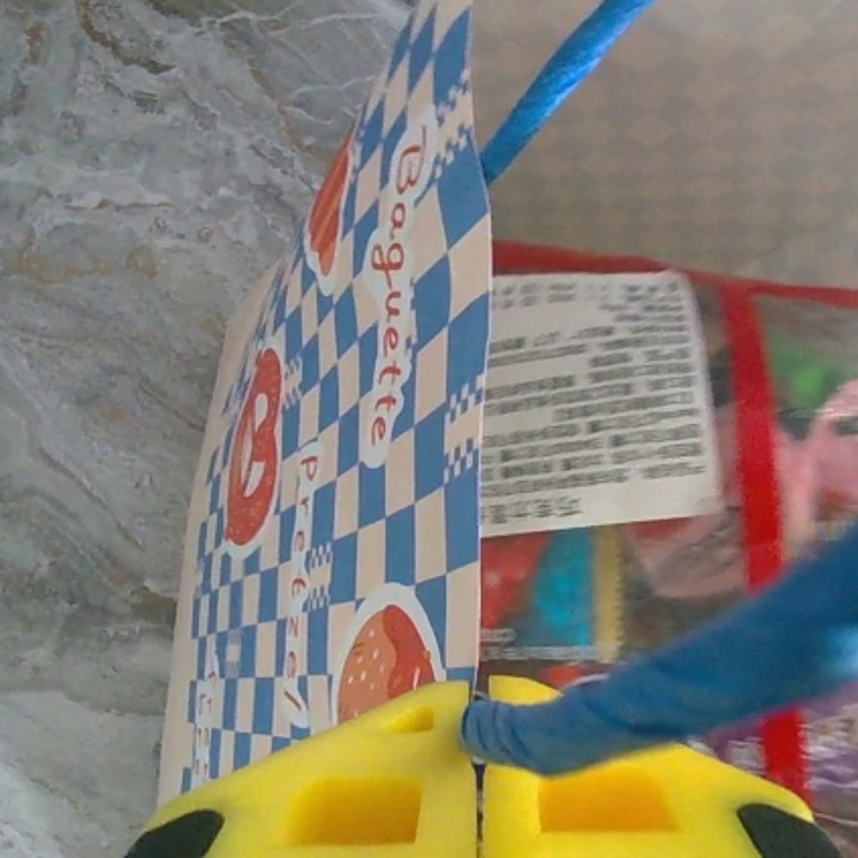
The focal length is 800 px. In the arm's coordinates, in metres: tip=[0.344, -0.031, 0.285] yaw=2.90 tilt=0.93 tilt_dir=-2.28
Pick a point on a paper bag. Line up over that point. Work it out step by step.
Paper bag: pixel (345, 372)
Where the gripper would land: (268, 719)
Error right in the image ≈ 0.000 m
Error up in the image ≈ 0.063 m
Image right, in the arm's axes = (cos(yaw), sin(yaw)) = (cos(2.90), sin(2.90)) = (-0.971, 0.239)
Image up, in the arm's axes = (-sin(yaw), cos(yaw)) = (-0.239, -0.971)
Move = error right * image right + error up * image up = 0.000 * (-0.971, 0.239) + 0.063 * (-0.239, -0.971) = (-0.015, -0.061) m
New position = tip + move = (0.344, -0.031) + (-0.015, -0.061) = (0.329, -0.092) m
Distance to move = sqrt((-0.015)^2 + (-0.061)^2) = 0.063 m
Already lined up (within 0.02 m)? 0.063 >= 0.02, so no
